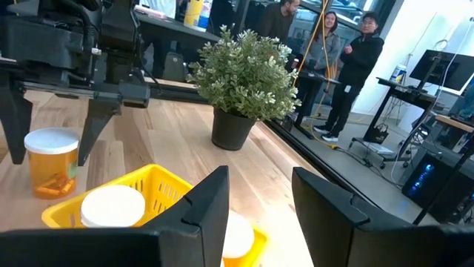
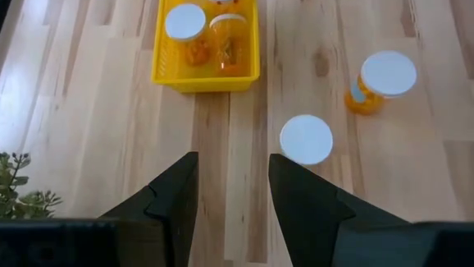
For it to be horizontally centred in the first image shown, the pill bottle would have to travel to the right.
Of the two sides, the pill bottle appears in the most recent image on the right.
